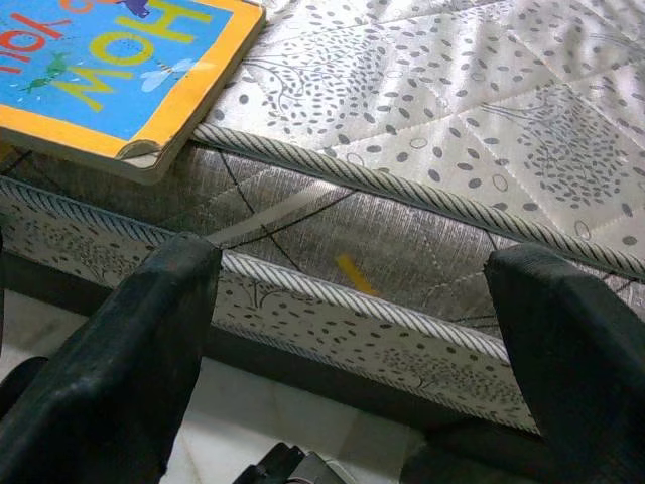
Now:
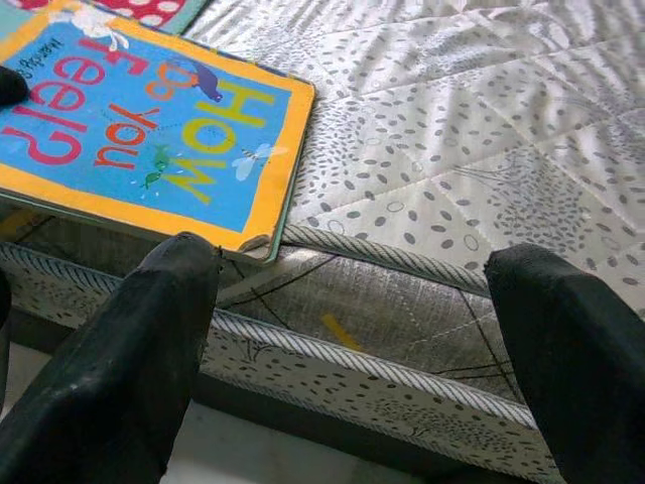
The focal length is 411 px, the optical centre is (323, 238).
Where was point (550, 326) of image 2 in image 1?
on the gripper
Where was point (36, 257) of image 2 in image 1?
[28, 191]
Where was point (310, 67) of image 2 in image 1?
out of view
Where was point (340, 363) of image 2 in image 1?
[353, 308]
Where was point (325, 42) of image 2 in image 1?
out of view
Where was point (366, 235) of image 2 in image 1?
[388, 170]
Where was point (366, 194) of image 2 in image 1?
[387, 128]
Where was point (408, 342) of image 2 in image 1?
[428, 286]
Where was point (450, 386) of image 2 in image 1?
[468, 334]
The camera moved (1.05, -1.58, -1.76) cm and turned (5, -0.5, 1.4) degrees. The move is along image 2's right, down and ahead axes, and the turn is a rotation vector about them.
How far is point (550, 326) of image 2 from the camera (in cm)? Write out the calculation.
In image 1: it moves with the camera, so can't triangulate
Depth by eye ≈ 7.2 cm
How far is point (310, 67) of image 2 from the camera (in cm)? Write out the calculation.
In image 1: out of view, so can't triangulate
Depth by eye ≈ 33.7 cm
